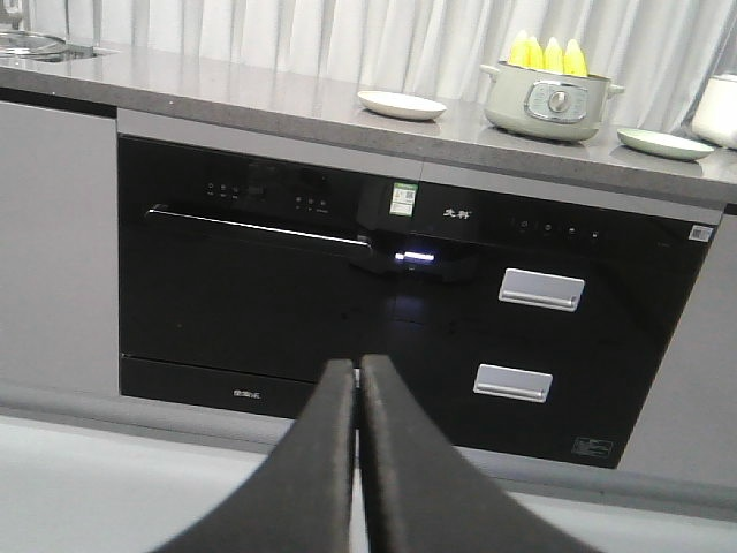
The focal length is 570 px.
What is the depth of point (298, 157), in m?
1.096
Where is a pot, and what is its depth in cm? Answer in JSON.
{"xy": [536, 103], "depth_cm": 113.1}
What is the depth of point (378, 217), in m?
1.137
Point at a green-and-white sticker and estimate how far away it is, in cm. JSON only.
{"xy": [405, 190], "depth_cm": 111.4}
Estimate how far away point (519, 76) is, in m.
1.147
